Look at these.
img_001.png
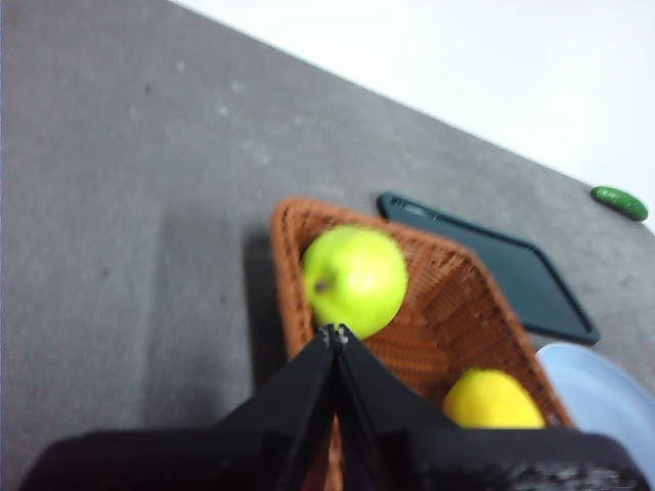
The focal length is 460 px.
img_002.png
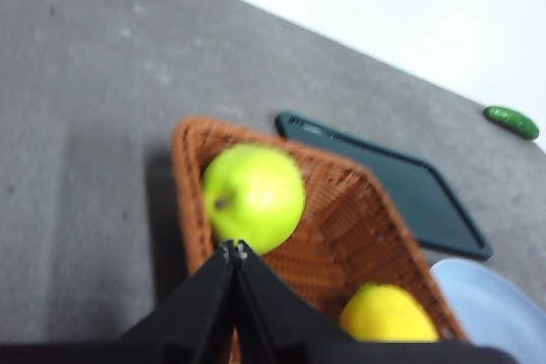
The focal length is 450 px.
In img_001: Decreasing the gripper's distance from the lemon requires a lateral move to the right.
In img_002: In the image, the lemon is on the right.
